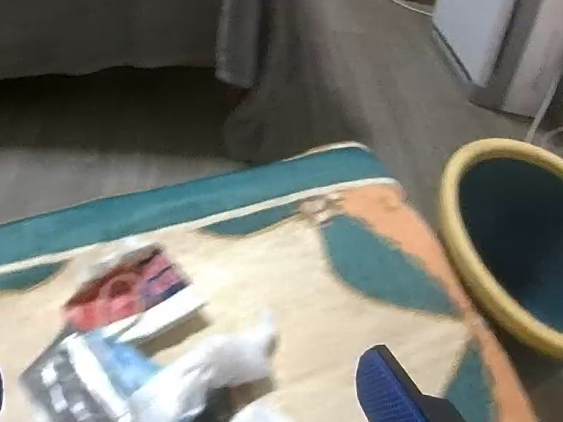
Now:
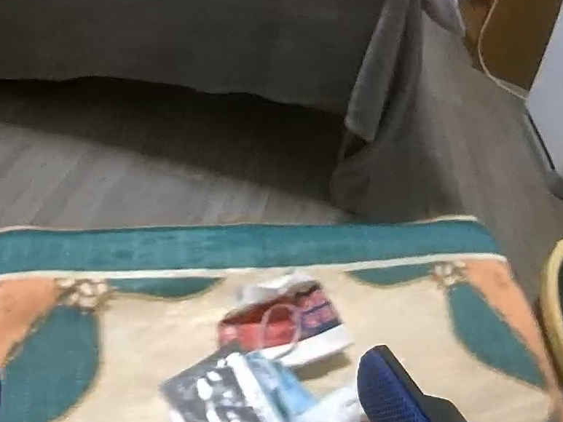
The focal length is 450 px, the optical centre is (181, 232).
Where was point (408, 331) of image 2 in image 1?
[276, 279]
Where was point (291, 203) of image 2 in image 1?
[186, 165]
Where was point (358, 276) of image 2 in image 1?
[213, 230]
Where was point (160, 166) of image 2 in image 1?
[52, 156]
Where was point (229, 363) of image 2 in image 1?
[67, 346]
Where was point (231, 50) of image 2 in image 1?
[94, 27]
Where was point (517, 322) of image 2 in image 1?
[412, 247]
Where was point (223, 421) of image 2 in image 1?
[68, 405]
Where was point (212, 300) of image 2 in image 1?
[59, 285]
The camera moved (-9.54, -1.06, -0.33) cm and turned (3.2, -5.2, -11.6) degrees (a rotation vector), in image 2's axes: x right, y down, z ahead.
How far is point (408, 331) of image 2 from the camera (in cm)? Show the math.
Match in image 1: (276, 279)
Lens distortion: too large to triangulate
Depth by eye ≈ 33.0 cm
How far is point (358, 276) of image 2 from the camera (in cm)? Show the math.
Match in image 1: (213, 230)
Lens distortion: too large to triangulate
Depth by eye ≈ 36.3 cm
